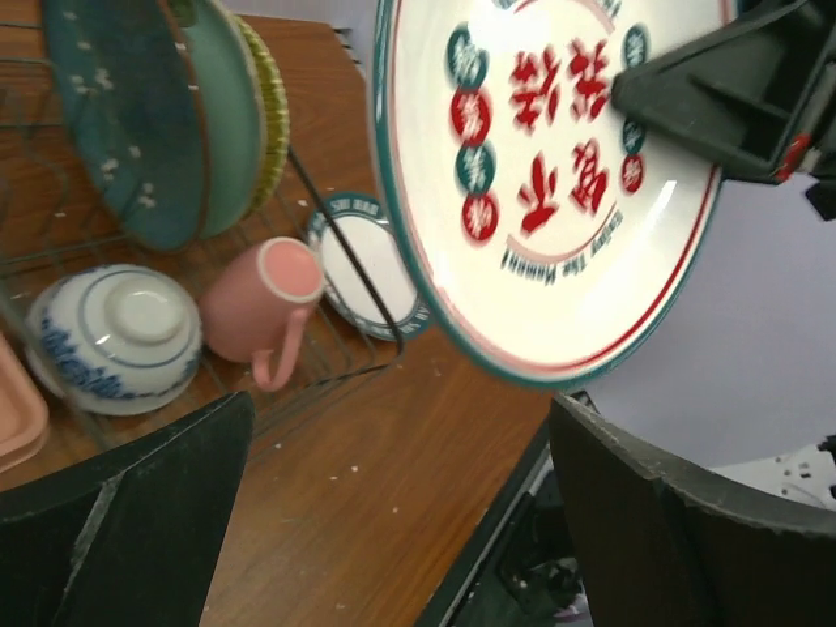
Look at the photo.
Any idea how far the bowl at <118, 327> is from the dish rack at <59, 231> (centimetres)? Answer in JSON.
Answer: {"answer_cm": 14.0}
Wider than 11 centimetres? I mean the pink mug. Answer in JSON.
Answer: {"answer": false}
How long is the pink mug, measured along its longest visible side (centimetres)? Answer in JSON.
Answer: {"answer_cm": 11.9}
